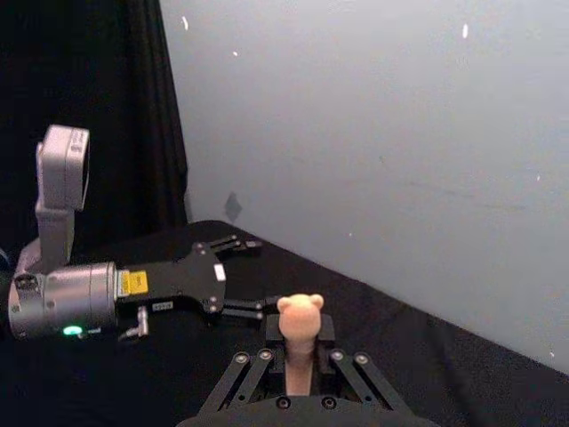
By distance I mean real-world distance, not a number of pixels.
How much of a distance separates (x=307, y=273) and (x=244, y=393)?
0.497 metres

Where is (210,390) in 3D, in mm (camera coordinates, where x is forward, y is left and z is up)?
(370, 76, -188)

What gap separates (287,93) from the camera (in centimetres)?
60.3

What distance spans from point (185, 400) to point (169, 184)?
0.657m

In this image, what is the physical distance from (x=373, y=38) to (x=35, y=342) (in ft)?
1.942

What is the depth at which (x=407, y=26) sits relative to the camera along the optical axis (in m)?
0.428

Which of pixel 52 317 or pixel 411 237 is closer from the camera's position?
pixel 52 317

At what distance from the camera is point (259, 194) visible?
733 mm

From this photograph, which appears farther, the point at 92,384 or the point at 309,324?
the point at 92,384

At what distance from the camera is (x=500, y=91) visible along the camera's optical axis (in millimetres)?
373

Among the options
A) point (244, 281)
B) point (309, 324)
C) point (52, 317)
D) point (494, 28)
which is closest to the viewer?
point (309, 324)

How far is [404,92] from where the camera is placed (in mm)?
451

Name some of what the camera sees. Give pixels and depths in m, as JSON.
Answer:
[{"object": "stirring spoon", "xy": [300, 356], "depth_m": 0.144}]

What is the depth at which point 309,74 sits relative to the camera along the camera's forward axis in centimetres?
55.8

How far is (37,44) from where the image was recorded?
73.6 centimetres

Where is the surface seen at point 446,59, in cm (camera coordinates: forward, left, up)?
(40.5, -19.2, 18.0)

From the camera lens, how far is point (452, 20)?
0.390m

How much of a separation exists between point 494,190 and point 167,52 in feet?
2.608
